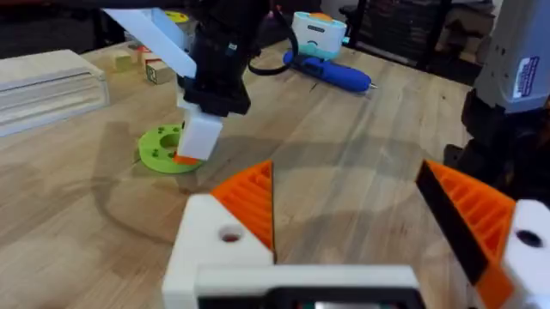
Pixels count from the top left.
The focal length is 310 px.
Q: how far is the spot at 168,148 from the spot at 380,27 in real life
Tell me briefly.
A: About 1626 millimeters, straight-line.
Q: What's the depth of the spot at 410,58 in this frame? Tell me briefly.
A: It's roughly 1687 millimeters from the lens.
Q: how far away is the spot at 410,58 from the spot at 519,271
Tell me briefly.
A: Best guess: 1787 millimeters.
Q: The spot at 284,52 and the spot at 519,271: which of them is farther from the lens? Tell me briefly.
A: The spot at 284,52, by depth.
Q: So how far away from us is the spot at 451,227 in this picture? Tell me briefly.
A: Depth: 162 millimeters.
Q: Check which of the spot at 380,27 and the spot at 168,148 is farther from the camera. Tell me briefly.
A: My answer is the spot at 380,27.
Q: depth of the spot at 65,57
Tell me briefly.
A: Its depth is about 484 millimeters.
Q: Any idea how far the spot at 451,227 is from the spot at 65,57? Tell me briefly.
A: roughly 557 millimeters
